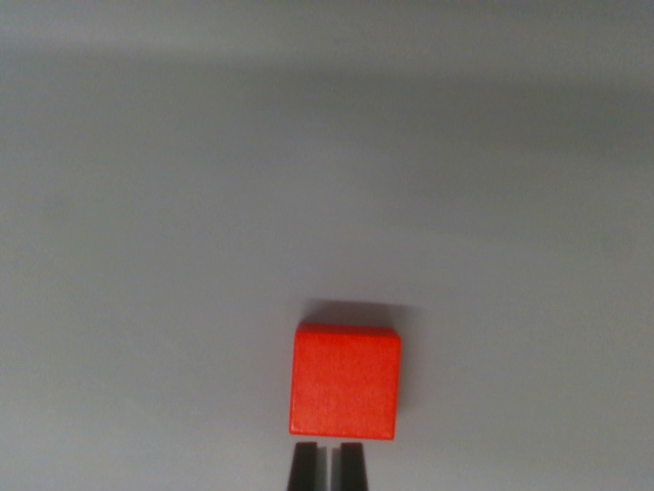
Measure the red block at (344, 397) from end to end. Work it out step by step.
Physical span ~ 4.5 cm
Opposite edges: (342, 437), (348, 326)
Span in the image = sqrt((348 - 342)**2 + (437 - 326)**2) = 111 px
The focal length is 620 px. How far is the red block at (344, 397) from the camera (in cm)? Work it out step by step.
Distance = focal length * physical span / span in the image = 620 * 4.5 / 111 = 25.1 cm
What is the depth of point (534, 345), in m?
0.278
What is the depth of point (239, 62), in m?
0.268
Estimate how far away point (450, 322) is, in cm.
27.7
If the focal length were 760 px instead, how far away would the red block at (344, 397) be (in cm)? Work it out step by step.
Distance = focal length * physical span / span in the image = 760 * 4.5 / 111 = 30.8 cm
